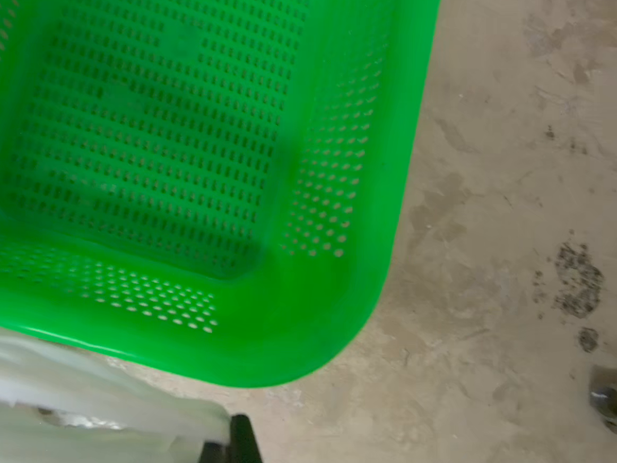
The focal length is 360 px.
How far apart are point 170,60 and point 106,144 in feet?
0.243

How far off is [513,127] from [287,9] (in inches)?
8.30

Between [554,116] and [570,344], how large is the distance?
0.586 ft

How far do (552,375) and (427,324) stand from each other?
0.113 metres

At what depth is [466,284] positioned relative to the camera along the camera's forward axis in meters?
0.314

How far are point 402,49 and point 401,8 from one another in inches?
1.02

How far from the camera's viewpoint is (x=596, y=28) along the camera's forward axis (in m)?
0.394

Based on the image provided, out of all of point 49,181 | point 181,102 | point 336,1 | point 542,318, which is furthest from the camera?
point 542,318

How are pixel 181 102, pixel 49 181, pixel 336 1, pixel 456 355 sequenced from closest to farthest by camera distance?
pixel 49 181 < pixel 181 102 < pixel 336 1 < pixel 456 355

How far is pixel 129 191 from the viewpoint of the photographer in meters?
0.225

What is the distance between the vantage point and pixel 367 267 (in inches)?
7.03

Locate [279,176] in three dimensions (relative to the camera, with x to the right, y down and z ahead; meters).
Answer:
(-0.024, -0.038, 0.264)

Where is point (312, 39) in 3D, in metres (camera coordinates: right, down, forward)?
(0.000, -0.138, 0.284)

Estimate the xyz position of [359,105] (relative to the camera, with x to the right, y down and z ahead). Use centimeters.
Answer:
(2.6, -6.7, 21.7)

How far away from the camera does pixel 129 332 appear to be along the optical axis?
5.44 inches

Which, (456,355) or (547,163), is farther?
(547,163)

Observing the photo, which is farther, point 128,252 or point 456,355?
point 456,355

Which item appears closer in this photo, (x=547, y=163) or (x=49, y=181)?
(x=49, y=181)

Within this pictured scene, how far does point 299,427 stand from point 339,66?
0.232m

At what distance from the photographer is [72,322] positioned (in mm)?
130

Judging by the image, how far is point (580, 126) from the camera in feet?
1.224

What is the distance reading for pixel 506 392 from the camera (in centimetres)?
31.6

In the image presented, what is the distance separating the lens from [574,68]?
0.379m
